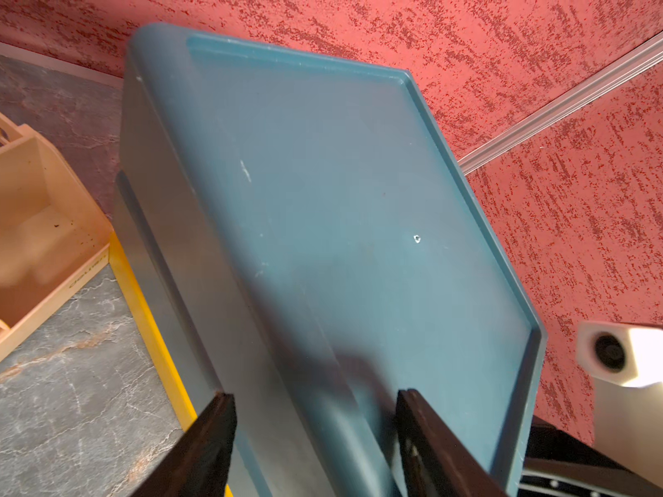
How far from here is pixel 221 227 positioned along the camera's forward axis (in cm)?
8.3

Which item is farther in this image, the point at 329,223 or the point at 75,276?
the point at 75,276

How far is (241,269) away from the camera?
0.081 meters

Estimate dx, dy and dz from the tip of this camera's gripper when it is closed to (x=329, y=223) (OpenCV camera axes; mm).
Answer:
(4, -60, 19)

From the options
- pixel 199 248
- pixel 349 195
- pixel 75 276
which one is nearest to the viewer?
pixel 199 248

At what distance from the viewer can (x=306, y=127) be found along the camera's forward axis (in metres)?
0.125

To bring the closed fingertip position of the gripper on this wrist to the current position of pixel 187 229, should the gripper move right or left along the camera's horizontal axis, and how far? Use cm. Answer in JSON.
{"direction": "left", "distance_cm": 4.7}

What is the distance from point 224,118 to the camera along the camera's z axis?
9.9 cm

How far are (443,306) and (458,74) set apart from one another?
1.527 feet

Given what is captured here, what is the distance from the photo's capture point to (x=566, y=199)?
0.638 m

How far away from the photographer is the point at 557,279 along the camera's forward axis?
2.146ft

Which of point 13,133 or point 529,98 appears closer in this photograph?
point 13,133

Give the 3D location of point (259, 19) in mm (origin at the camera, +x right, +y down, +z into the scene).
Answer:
(-82, -241, 307)

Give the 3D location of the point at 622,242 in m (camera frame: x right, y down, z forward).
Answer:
(0.566, -0.011, 0.578)

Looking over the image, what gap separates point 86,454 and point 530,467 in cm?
28.2

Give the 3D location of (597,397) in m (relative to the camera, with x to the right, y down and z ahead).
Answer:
(0.167, 0.088, 0.186)

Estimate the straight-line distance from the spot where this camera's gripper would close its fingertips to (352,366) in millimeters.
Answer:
17

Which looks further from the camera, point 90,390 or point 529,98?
point 529,98

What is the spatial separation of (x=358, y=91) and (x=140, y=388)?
0.888 feet

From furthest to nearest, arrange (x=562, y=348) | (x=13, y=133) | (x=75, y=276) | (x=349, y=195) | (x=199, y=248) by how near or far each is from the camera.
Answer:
(x=562, y=348) > (x=75, y=276) > (x=13, y=133) > (x=349, y=195) > (x=199, y=248)

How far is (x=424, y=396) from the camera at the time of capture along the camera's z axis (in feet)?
0.378

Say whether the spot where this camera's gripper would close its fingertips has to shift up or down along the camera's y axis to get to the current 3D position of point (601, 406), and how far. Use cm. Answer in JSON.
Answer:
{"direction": "down", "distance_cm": 4.3}

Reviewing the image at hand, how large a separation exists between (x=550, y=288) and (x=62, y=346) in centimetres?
83.8

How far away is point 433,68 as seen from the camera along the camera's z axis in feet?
1.465

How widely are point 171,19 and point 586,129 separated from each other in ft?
2.533

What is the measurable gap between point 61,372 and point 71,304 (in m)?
0.048

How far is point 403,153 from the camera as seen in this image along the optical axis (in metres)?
0.175
